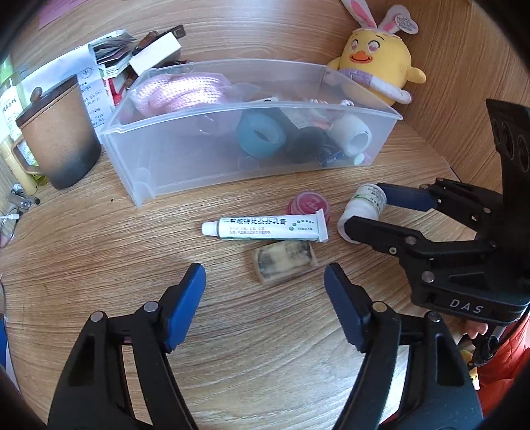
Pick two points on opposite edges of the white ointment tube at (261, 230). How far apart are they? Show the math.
Real size ≈ 8.0 cm
Endpoints: (209, 235), (325, 225)
Size in pixels = sqrt((325 - 209)^2 + (235 - 225)^2) = 116 px
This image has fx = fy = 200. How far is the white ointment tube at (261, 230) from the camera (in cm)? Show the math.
Distance from the camera = focal length * real size / size in pixels = 200 * 8.0 / 116 = 13.8 cm
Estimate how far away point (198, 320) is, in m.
0.108
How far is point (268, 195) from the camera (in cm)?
17.1
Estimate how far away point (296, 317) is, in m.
0.115
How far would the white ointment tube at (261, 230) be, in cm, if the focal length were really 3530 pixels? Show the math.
Distance from the camera = focal length * real size / size in pixels = 3530 * 8.0 / 116 = 243.4 cm
